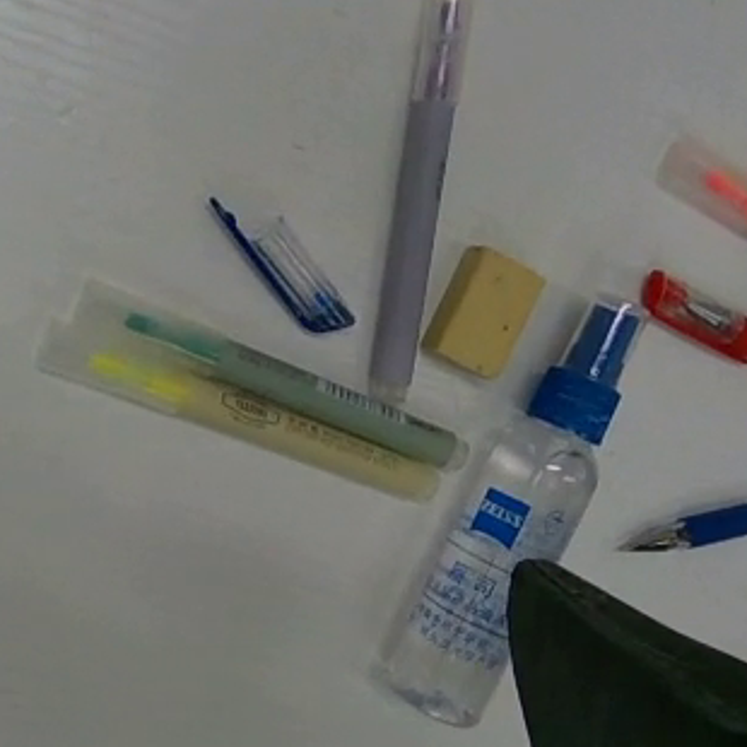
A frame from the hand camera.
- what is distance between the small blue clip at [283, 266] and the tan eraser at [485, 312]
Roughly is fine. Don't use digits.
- six centimetres
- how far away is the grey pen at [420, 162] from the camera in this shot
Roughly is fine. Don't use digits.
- twenty-five centimetres
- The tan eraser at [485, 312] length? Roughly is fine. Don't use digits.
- three centimetres
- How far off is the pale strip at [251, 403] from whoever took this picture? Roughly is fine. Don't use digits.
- twenty-six centimetres
